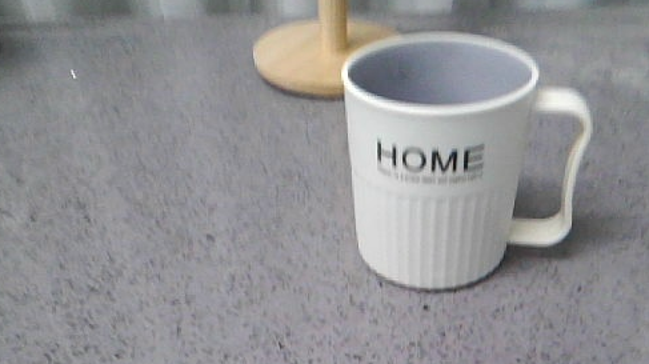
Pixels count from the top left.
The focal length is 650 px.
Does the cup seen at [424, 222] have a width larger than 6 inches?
no
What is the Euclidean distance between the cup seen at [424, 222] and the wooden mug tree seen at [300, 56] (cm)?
roughly 27.9 centimetres
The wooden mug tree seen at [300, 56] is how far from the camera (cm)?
roughly 50.7 centimetres
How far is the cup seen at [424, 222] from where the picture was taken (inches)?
roughly 11.1 inches
